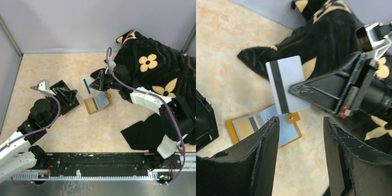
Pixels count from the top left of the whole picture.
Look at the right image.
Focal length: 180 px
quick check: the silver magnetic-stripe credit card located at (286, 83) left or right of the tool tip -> Left
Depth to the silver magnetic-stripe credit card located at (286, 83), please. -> Around 0.278m
